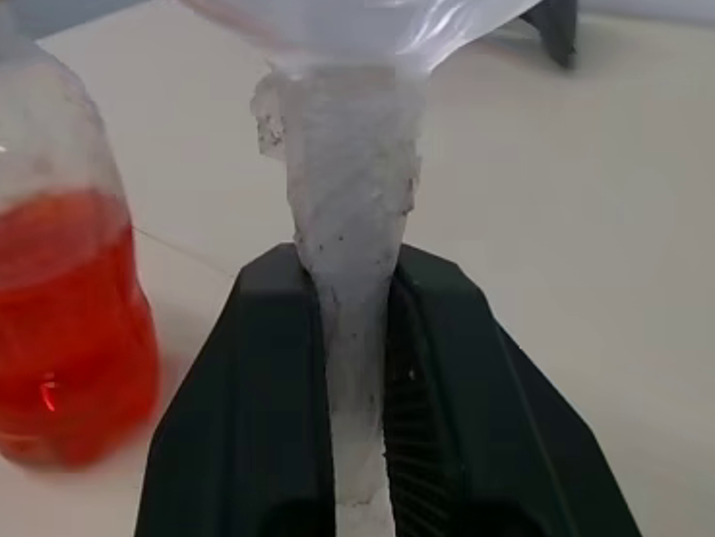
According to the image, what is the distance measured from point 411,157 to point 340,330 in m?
0.020

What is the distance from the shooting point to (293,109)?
82 mm

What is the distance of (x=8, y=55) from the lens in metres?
0.182

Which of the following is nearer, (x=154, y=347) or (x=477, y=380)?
(x=477, y=380)

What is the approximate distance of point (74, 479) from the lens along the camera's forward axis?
0.237 meters

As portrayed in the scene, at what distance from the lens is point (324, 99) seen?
0.081 metres

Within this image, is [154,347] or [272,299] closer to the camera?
[272,299]

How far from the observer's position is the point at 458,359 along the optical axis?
0.071 meters

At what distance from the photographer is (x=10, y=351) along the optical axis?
0.673 feet

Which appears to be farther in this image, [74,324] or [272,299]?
[74,324]

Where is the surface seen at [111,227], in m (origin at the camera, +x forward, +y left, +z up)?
(0.208, 0.069, 0.011)

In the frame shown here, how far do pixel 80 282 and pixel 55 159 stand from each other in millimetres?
36

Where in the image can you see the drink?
(39, 342)

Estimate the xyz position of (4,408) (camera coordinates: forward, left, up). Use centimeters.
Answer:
(21.5, 10.3, -4.1)

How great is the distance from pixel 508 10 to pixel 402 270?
0.041 meters

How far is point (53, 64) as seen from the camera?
194 millimetres

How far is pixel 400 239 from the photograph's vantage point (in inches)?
3.29

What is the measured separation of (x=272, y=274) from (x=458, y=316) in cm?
1.9
